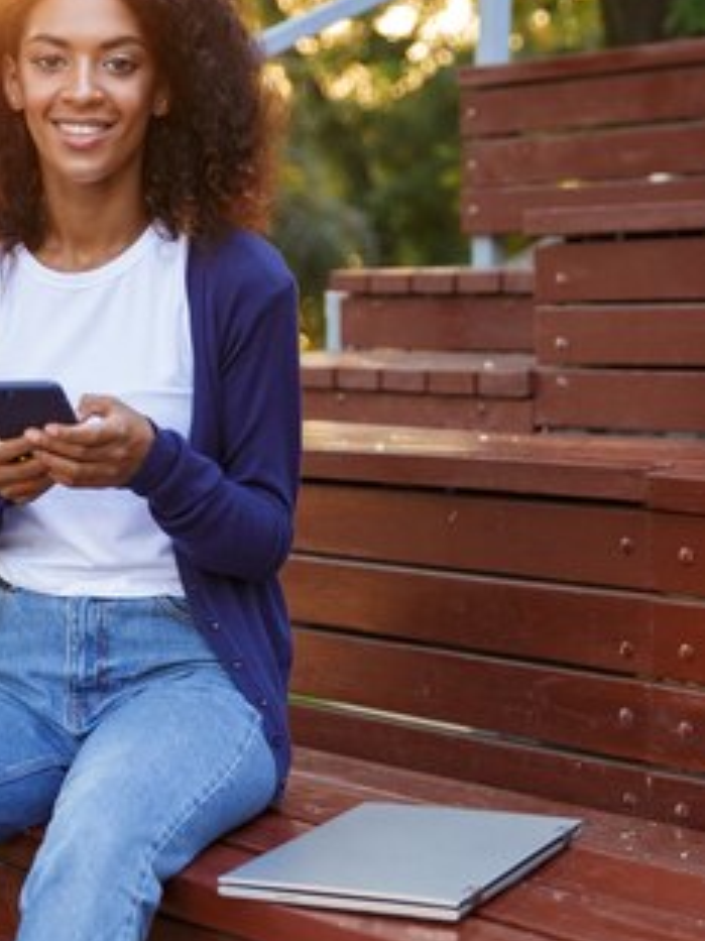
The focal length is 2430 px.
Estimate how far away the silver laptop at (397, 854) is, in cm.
246.9
